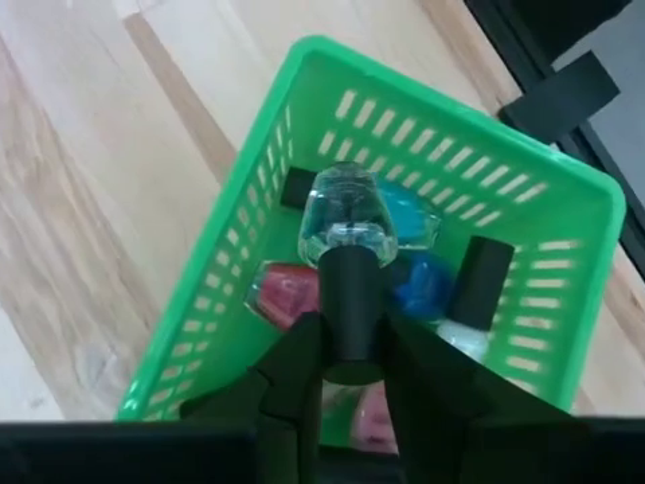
**Question:** In the actual world, the black cap at pixel <481, 274> is how far from the point at <42, 176>, in mm? Answer in JSON.
**Answer:** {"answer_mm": 167}

**Question:** Who's farther from the camera here, the point at <321, 49> or the point at <618, 265>? Answer in JSON.
**Answer:** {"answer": "point at <618, 265>"}

